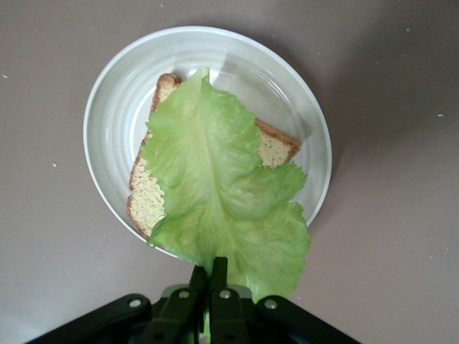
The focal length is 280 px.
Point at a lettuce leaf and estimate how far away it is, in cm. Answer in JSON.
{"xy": [228, 207], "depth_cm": 14.5}
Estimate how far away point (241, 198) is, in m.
0.144
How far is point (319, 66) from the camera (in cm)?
19.9
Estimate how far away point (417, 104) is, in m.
0.198
